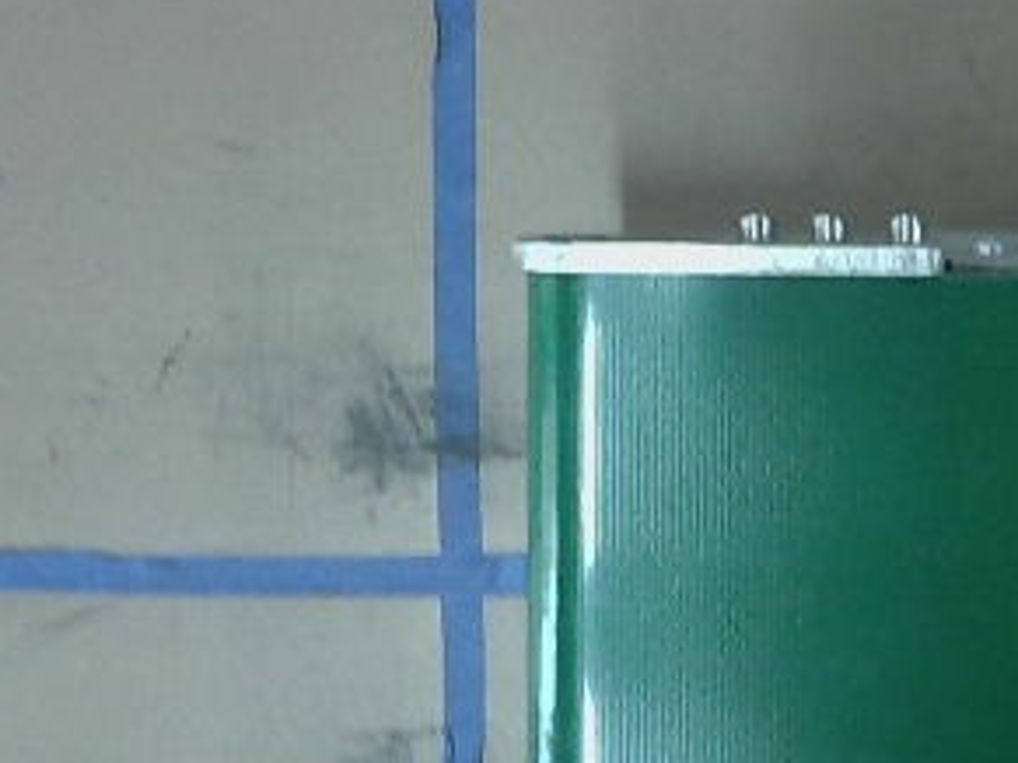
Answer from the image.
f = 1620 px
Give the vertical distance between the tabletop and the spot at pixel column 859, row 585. around 6.5 cm
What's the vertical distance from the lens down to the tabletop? around 37.5 cm
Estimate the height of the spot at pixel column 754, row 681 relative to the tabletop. around 6.6 cm
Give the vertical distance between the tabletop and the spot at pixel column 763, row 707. around 6.6 cm
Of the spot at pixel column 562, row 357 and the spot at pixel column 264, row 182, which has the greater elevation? the spot at pixel column 562, row 357
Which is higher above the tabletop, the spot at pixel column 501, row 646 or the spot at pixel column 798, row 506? the spot at pixel column 798, row 506
